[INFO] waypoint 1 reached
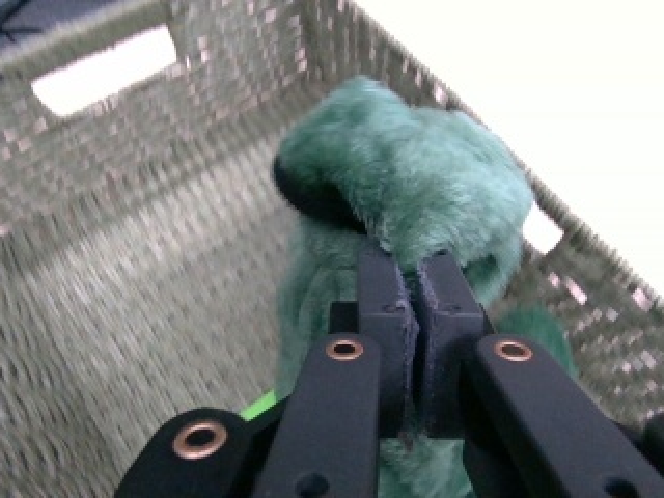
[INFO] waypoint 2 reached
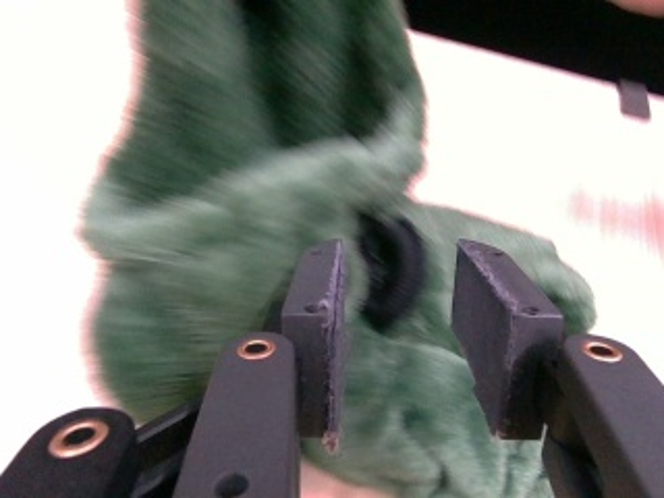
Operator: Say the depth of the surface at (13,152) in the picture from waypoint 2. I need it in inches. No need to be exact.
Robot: 11 inches
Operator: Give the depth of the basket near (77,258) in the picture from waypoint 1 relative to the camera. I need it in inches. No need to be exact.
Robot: 13 inches
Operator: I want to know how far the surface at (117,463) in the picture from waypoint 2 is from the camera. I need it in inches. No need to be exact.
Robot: 2 inches
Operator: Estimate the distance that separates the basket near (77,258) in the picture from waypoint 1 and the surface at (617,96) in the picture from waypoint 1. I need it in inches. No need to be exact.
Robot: 17 inches
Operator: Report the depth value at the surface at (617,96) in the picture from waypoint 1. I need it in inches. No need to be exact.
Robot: 14 inches
